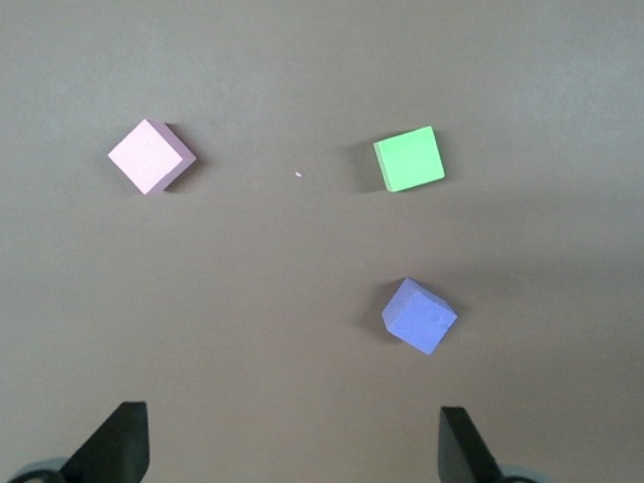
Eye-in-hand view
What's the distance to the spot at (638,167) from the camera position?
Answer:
604 mm
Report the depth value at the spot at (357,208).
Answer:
620 mm
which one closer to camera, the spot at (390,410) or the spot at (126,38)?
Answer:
The spot at (126,38)
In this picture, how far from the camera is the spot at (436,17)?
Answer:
574 mm
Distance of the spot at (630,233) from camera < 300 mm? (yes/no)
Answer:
No
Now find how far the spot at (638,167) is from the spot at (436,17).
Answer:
310 mm
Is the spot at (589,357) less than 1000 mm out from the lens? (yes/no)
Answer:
Yes
